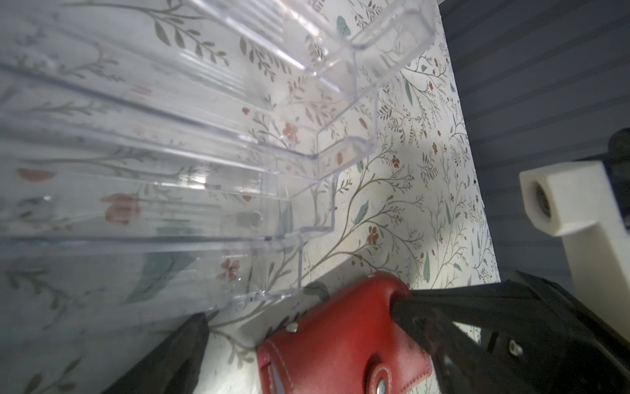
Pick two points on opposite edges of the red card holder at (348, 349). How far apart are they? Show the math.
Actual span ≈ 8.8 cm
Edge pixels: (260, 374), (402, 329)
Span in the image = sqrt((402 - 260)^2 + (374 - 329)^2) = 149 px
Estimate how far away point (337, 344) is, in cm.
11.1
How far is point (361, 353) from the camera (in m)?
0.12
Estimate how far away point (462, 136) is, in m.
0.43
